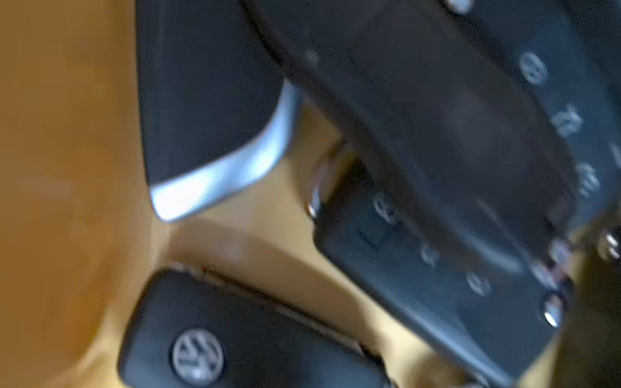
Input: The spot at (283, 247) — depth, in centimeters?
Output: 12.6
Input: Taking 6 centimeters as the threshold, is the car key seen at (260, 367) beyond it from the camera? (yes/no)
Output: yes
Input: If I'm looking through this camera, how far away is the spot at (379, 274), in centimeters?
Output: 11.5
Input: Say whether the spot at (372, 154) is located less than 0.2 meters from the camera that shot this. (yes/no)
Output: yes
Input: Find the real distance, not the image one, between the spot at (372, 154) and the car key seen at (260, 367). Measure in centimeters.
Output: 5.1
